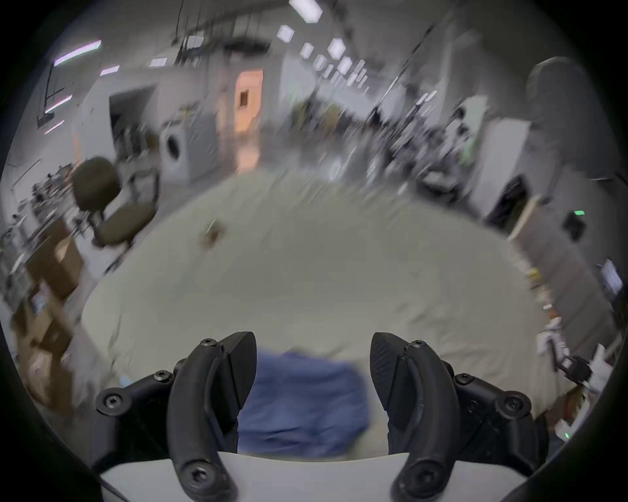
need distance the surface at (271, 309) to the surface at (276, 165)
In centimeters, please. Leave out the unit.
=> 320.8
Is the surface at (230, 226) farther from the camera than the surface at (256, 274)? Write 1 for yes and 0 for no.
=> 1
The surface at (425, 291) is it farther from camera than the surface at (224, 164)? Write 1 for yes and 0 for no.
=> 0
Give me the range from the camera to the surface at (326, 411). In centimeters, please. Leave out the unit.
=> 24.9
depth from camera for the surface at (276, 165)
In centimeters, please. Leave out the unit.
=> 307.1
